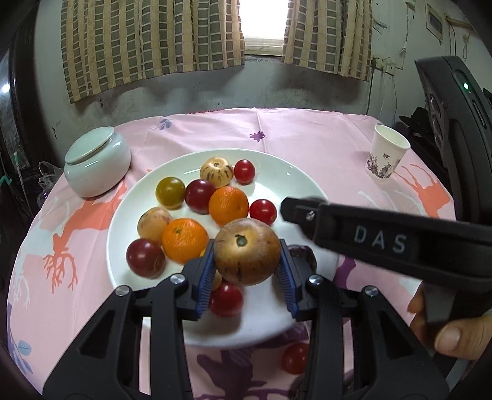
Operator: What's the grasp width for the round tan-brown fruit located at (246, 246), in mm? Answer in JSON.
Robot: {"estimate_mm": 37}
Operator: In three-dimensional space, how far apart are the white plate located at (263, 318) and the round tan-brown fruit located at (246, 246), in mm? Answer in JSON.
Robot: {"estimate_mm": 87}
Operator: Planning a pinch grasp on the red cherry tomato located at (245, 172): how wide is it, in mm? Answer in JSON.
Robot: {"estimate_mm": 29}
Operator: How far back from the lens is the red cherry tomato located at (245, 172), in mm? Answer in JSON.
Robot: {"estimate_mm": 252}
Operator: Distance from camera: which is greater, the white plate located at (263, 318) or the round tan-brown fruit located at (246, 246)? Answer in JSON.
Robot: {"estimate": "white plate"}
